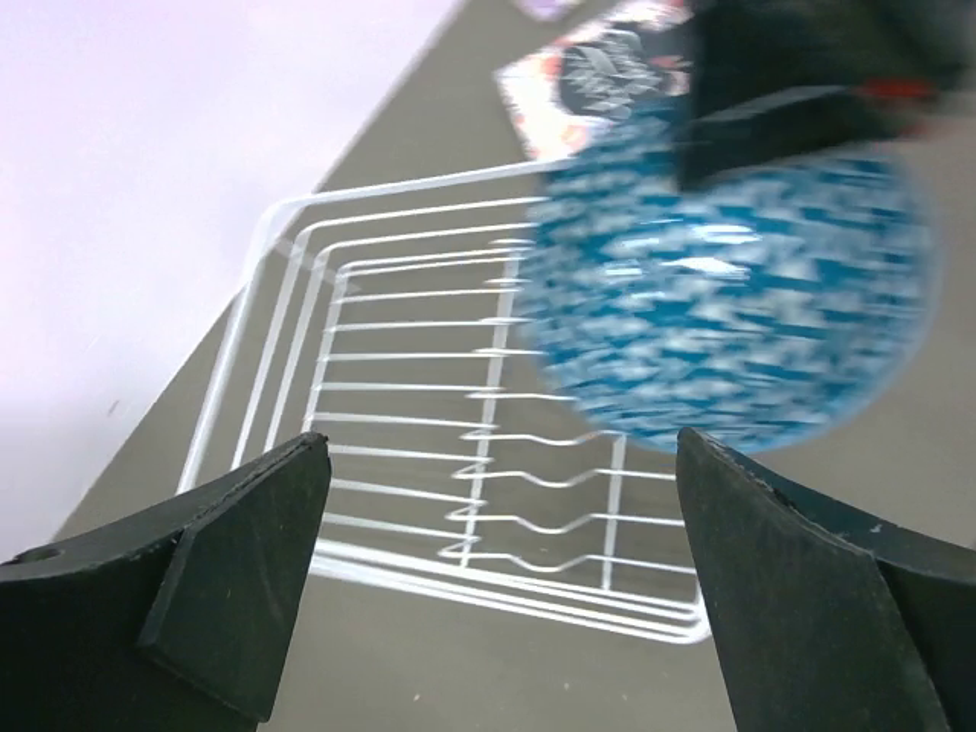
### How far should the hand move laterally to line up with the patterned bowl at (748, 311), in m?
0.09 metres right

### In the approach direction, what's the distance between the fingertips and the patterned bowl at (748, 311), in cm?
8 centimetres

